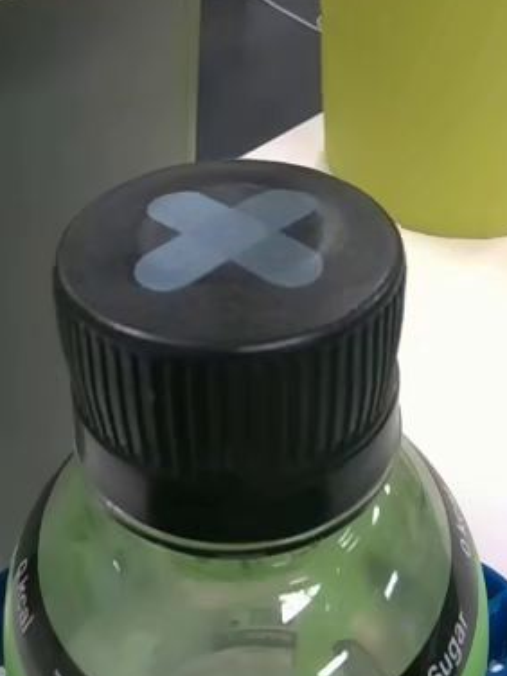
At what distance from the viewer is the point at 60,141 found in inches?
4.96

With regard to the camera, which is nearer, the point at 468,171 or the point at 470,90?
the point at 470,90

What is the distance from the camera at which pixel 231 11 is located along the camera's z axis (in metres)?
2.300

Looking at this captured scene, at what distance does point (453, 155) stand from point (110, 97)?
27.3cm

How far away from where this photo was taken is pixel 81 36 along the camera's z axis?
115 millimetres

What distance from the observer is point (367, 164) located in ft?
1.309

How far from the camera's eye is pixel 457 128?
0.351 meters

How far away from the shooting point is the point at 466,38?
312 mm

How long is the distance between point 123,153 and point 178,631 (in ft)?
0.309

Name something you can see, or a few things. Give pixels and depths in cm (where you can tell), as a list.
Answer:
- black cap (232,326)
- bottle (247,648): 8.9 cm

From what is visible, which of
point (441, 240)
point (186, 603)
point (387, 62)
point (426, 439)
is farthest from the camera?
point (441, 240)

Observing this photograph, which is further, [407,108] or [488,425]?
[407,108]

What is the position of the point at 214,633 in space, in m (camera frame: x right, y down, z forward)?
(-0.005, 0.037, 0.089)

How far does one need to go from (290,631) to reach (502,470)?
0.239m

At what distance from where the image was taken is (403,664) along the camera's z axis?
93mm

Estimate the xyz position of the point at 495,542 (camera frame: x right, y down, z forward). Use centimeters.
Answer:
(9.7, 8.2, 28.2)

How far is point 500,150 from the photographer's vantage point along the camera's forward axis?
358mm

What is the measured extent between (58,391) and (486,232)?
0.990 ft
